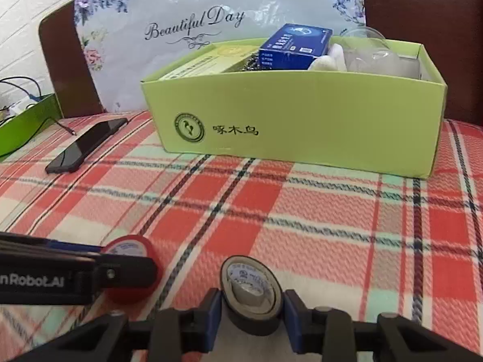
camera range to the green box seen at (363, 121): 21.6 centimetres
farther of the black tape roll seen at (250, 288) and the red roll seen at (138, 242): the red roll
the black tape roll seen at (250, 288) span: 4.0 centimetres
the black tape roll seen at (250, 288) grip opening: 2.6 centimetres
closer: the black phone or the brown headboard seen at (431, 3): the brown headboard
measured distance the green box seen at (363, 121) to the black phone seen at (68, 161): 35.9 centimetres
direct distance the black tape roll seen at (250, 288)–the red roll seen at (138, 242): 9.1 centimetres
